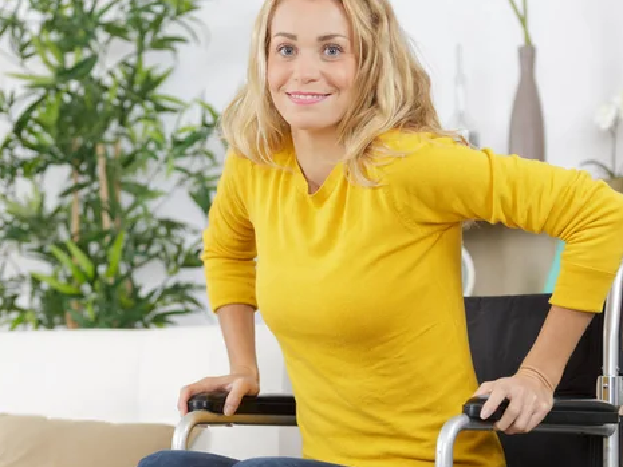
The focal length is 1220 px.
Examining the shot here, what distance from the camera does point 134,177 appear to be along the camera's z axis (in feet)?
12.9

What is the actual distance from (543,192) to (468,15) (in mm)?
2267

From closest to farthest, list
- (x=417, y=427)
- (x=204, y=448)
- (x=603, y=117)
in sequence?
(x=417, y=427)
(x=204, y=448)
(x=603, y=117)

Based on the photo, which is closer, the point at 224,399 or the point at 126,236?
the point at 224,399

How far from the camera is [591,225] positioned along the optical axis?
4.97ft

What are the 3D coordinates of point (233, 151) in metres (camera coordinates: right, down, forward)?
(-0.11, -0.12, 1.78)

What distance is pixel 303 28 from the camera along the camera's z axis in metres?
1.61

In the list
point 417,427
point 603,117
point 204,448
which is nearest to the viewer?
point 417,427

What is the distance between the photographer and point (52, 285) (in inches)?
140

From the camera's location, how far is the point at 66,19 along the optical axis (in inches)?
144

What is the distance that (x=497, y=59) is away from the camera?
12.0 feet

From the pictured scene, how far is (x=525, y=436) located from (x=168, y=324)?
2.07 meters

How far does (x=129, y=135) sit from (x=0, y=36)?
1.62 ft

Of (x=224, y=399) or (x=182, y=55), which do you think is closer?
(x=224, y=399)

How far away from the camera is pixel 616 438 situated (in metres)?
1.70

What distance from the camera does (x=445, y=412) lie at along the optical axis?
1.58m

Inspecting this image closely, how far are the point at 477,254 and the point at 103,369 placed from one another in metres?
1.29

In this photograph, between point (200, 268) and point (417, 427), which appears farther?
point (200, 268)

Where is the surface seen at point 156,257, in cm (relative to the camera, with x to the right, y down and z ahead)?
(-48, 7, 378)

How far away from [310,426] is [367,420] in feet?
0.36

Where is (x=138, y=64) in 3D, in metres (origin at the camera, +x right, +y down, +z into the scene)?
(-0.52, -0.51, 3.67)

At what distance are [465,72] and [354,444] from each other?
223 cm

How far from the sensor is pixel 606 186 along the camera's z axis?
60.2 inches
